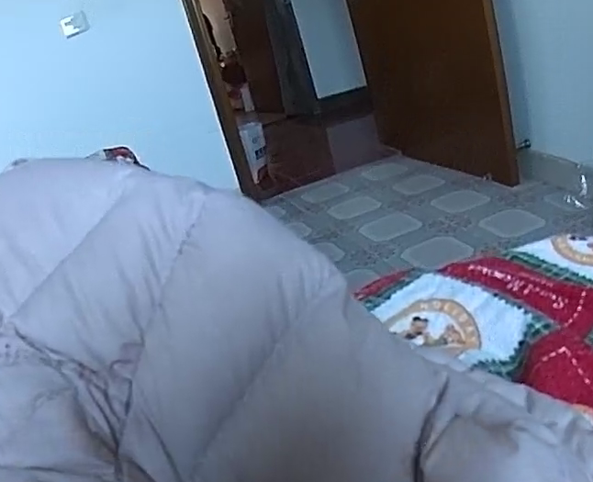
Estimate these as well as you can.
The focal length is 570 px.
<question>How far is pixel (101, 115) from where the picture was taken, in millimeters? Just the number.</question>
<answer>2147</answer>
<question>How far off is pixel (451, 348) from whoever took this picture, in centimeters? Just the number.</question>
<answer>23.6</answer>
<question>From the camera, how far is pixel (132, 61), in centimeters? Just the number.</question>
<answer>213.7</answer>
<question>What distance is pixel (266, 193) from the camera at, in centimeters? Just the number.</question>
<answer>266.7</answer>
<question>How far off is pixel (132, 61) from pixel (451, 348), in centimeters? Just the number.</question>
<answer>217.9</answer>
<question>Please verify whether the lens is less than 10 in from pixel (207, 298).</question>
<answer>yes</answer>
